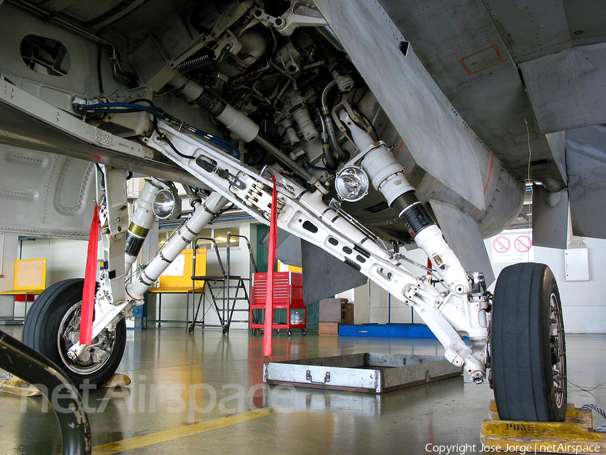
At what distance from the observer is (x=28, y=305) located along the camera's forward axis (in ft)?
70.2

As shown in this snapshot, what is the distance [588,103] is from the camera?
11.1ft

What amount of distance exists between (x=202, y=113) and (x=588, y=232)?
467cm

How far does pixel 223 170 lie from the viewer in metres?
3.32

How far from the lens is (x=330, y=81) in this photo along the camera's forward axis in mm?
3430

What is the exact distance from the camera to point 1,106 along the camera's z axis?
237 cm

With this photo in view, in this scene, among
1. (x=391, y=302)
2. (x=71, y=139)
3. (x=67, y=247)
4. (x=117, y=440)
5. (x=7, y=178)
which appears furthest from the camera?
(x=67, y=247)

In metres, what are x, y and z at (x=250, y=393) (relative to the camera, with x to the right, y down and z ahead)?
(-0.36, 1.15, 3.32)

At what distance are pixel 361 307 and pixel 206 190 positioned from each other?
12.5m

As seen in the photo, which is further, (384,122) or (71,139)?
(384,122)

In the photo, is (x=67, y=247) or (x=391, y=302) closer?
(x=391, y=302)

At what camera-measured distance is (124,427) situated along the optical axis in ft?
7.67

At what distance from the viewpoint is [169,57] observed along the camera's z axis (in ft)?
9.98

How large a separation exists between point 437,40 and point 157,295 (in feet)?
55.4

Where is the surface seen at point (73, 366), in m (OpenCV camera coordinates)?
(-1.60, 0.97, 3.36)

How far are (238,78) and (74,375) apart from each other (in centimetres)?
234

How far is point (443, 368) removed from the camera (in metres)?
4.20

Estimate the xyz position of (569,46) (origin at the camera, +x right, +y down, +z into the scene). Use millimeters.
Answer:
(1701, -1153, 3078)

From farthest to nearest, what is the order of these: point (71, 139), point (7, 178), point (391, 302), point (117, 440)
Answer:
point (391, 302), point (7, 178), point (71, 139), point (117, 440)

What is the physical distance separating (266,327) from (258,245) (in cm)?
1367

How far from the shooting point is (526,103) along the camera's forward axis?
3.72 meters

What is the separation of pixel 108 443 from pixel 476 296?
1.93 metres

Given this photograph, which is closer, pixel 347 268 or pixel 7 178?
pixel 7 178
